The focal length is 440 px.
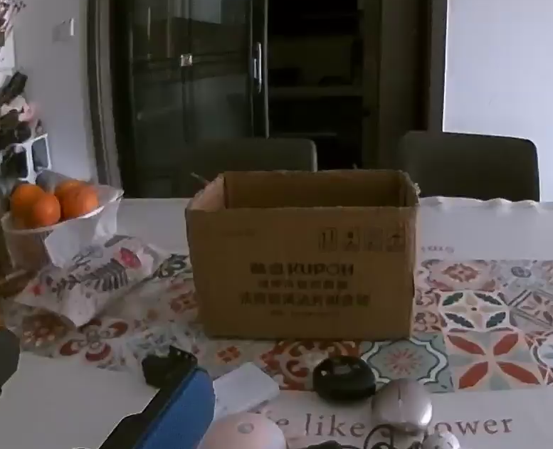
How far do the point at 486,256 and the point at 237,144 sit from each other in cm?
64.5

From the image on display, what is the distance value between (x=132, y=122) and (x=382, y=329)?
74.17 inches

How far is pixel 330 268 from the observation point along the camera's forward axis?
0.422 metres

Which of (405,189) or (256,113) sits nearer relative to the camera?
(405,189)

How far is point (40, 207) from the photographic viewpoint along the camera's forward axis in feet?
2.252

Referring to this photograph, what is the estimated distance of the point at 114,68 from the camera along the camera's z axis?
1936 millimetres

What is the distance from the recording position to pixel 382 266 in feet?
1.352

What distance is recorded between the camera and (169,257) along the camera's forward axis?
712 millimetres

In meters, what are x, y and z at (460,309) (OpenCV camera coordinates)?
(0.220, 0.105, 0.492)

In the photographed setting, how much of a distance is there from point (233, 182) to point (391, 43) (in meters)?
1.482

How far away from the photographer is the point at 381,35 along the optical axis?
1739 mm

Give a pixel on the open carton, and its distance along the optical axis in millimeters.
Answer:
(305, 252), 420 millimeters

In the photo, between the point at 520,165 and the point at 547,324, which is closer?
the point at 547,324

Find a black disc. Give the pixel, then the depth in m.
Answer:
(344, 377), 0.371 m

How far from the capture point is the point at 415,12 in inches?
65.25

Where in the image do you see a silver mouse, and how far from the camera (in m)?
(403, 405), 0.323 m

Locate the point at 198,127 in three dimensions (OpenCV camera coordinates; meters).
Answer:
(-0.372, -0.435, 1.965)

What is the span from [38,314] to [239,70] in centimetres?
149.1

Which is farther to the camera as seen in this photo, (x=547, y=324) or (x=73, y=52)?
(x=73, y=52)

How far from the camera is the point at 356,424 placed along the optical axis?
1.136ft
